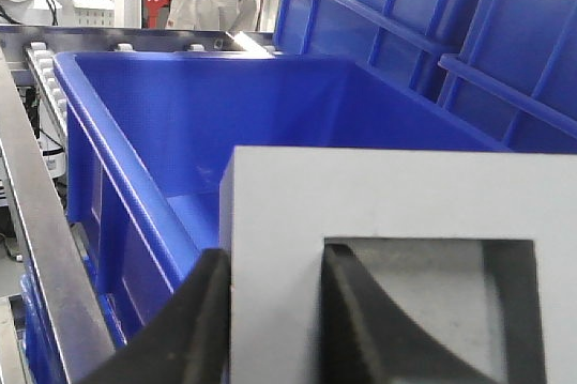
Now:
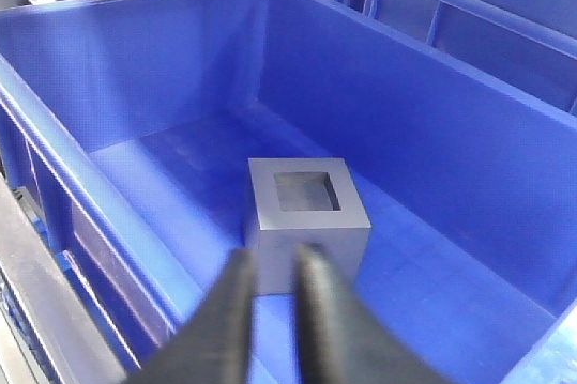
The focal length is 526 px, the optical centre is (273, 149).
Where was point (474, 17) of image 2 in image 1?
[554, 129]
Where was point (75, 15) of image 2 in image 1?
[165, 66]
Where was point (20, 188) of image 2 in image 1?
[78, 224]
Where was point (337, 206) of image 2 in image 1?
hidden
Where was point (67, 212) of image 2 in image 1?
[122, 254]
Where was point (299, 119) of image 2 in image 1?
hidden
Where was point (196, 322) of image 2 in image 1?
on the gripper
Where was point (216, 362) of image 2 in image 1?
on the gripper
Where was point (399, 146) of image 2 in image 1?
hidden
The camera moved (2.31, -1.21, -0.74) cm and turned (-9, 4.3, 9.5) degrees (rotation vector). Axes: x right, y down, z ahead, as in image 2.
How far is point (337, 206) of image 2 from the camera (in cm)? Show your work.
Match in image 1: hidden, so can't triangulate
Estimated depth ≈ 43.3 cm
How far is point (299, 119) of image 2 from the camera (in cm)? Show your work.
Match in image 1: hidden, so can't triangulate
Estimated depth ≈ 64.9 cm
